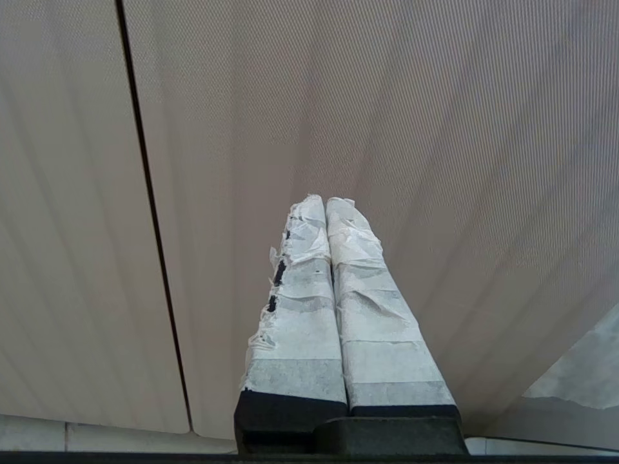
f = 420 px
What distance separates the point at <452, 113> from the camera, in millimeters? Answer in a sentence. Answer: In camera coordinates, the point at <452, 113> has a depth of 258 millimeters.
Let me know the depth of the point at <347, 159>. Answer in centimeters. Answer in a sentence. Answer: In this image, the depth of the point at <347, 159> is roughly 28.1 centimeters.
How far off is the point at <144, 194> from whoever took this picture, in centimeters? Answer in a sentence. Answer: In camera coordinates, the point at <144, 194> has a depth of 30.4 centimeters.
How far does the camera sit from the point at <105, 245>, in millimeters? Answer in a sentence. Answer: The depth of the point at <105, 245> is 341 millimeters.
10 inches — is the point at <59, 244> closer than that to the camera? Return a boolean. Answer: false
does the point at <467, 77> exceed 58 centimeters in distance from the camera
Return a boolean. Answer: false
